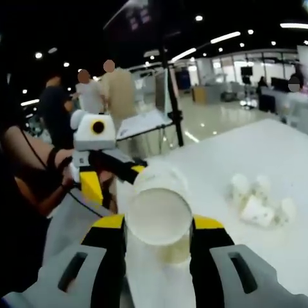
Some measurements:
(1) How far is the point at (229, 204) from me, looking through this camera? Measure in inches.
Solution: approx. 13 in
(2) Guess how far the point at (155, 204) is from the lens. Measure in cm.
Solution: approx. 9 cm
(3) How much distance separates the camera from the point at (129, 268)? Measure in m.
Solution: approx. 0.23 m
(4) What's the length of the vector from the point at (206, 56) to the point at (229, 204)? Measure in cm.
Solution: approx. 611 cm
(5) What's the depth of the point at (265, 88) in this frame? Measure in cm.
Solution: approx. 288 cm
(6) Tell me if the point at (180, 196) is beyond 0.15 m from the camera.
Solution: no
